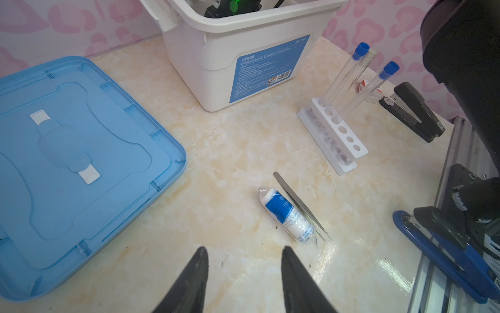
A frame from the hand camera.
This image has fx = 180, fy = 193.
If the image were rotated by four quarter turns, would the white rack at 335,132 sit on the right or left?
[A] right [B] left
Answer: A
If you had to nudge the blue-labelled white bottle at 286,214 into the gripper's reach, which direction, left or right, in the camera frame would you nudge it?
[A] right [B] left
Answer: B
